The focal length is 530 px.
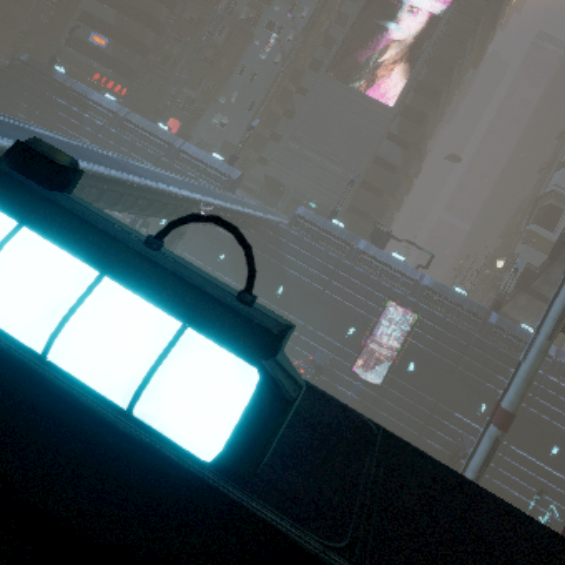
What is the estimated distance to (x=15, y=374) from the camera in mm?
1676

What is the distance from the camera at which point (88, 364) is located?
1555 mm

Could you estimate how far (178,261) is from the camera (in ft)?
5.48

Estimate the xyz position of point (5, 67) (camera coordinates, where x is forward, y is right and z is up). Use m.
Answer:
(50.29, -24.89, 19.90)

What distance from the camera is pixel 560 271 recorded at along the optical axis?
1534 inches

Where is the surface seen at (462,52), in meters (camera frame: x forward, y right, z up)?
(55.00, 20.40, 26.07)

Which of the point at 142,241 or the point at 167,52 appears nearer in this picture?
the point at 142,241

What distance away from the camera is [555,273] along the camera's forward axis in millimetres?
39467

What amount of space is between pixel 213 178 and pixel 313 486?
45.8 m

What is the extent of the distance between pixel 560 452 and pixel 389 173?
3057cm

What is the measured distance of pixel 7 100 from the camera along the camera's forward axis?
4986 centimetres

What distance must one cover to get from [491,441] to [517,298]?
21.9 meters

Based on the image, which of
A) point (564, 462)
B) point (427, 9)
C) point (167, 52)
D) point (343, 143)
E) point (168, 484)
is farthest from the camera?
point (427, 9)

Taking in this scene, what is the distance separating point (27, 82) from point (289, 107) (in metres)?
25.0

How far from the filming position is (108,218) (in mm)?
1742

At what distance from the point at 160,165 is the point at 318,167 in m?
16.2

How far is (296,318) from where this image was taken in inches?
1755

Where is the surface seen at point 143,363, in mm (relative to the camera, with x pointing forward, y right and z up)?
(1530, -353, -199)

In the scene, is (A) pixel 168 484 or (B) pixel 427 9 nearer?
(A) pixel 168 484

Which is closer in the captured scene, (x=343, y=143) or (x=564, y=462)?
(x=564, y=462)

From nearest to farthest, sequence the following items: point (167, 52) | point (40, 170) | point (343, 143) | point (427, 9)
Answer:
1. point (40, 170)
2. point (343, 143)
3. point (167, 52)
4. point (427, 9)

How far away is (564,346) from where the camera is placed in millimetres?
56865

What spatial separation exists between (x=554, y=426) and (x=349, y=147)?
3150cm
